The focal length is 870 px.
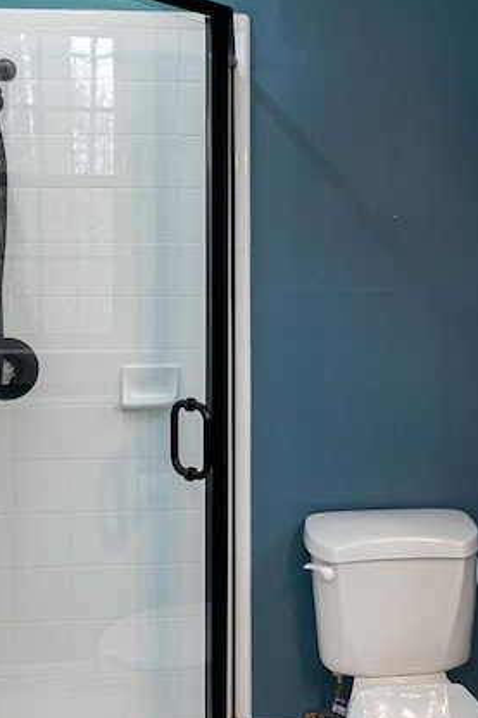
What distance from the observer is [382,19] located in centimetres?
220

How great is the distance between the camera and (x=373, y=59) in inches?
87.3

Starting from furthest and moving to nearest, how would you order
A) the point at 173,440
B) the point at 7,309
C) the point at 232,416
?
the point at 232,416, the point at 173,440, the point at 7,309

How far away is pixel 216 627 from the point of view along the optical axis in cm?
211

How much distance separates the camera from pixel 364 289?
7.55 feet

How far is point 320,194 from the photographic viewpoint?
7.45 ft

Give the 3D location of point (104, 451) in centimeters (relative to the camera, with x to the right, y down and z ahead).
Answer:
(-28, 19, 195)

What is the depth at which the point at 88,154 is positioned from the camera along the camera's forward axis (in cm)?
174

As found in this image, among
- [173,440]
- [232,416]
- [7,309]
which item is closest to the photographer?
[7,309]

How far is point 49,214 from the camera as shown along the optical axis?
1.69 metres

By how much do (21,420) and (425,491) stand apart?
112 cm

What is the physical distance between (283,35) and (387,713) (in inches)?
65.3

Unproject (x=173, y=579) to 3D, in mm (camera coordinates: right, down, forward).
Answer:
(-136, 479, 2047)

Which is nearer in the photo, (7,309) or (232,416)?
(7,309)

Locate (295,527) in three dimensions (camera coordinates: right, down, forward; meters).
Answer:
(0.16, 0.44, 2.40)

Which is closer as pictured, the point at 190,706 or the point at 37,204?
the point at 37,204

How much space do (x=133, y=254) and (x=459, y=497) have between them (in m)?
1.13

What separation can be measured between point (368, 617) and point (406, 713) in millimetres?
230

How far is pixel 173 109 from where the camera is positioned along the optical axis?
1864 millimetres

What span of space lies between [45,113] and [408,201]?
1.02m

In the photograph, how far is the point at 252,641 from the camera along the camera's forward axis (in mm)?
2457

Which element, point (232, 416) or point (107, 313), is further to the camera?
point (232, 416)

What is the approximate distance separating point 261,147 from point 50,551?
110 cm
